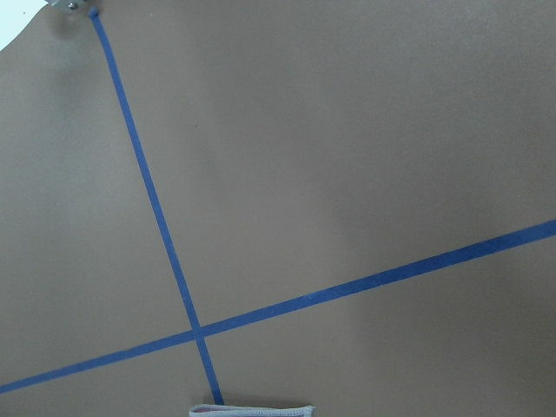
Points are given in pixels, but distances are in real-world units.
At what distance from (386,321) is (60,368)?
38.9 centimetres

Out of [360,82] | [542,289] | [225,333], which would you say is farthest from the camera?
[225,333]

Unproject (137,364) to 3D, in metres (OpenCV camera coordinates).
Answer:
(-0.148, 0.166, 0.421)

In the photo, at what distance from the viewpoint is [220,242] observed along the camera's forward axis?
0.38 metres

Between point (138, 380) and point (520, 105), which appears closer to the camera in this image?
point (520, 105)

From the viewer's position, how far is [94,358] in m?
0.45

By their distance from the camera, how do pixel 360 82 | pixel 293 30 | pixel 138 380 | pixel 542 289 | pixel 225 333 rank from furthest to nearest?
pixel 138 380
pixel 225 333
pixel 293 30
pixel 360 82
pixel 542 289

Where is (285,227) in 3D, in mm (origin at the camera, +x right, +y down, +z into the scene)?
(6, 18, 349)

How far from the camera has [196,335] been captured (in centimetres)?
38.8

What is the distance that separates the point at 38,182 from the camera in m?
0.48

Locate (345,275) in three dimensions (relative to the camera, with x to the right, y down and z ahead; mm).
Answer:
(55, 56, 328)

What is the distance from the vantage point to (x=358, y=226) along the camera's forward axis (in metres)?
0.32

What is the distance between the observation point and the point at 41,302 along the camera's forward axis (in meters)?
0.48

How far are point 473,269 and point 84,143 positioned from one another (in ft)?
1.33

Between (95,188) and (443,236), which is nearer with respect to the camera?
(443,236)

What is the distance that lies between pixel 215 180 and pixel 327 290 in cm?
14.4

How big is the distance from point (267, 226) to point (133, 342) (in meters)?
0.20

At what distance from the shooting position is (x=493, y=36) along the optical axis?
0.28 meters

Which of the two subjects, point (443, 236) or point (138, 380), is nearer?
point (443, 236)

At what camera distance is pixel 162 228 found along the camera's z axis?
404 millimetres

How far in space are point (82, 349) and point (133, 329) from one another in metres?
0.09

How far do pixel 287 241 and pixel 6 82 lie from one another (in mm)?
421

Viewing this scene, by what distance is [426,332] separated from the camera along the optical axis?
304 mm
